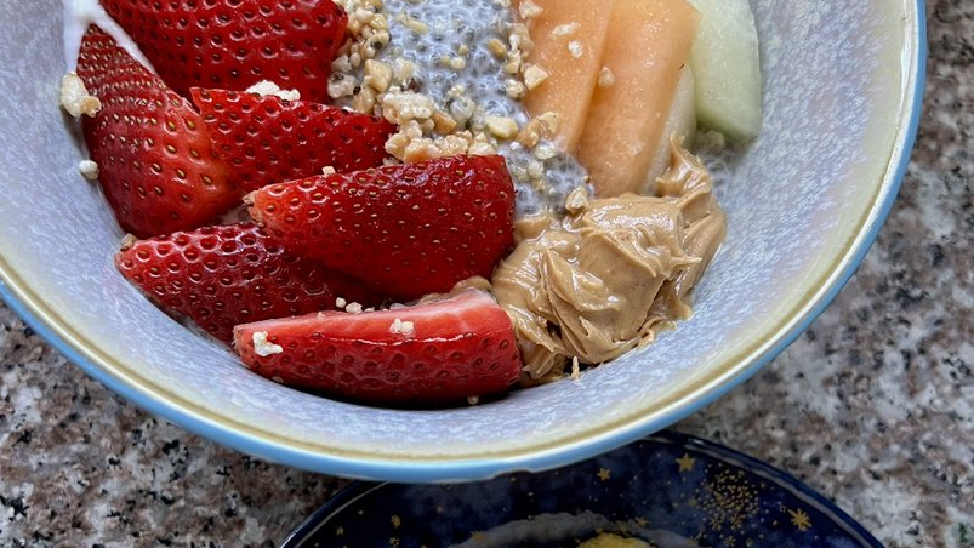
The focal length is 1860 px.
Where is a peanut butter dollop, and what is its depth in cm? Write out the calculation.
Location: (608, 270)
Edges: (517, 337), (712, 192)
Size in the image = √((712 - 517)² + (337 - 192)²) = 243 px
True size ≈ 3.6 cm
Distance = focal length × true size / size in the image = 1860 × 3.6 / 243 = 27.6 cm
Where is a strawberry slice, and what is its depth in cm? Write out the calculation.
Location: (391, 352)
Edges: (239, 354), (516, 348)
Size in the image = √((516 - 239)² + (354 - 348)²) = 277 px
True size ≈ 4.0 cm
Distance = focal length × true size / size in the image = 1860 × 4.0 / 277 = 26.9 cm
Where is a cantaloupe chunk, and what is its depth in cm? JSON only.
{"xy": [557, 9], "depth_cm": 28.6}
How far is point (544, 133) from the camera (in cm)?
28.4
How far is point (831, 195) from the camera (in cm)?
26.7
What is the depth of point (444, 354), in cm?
26.6
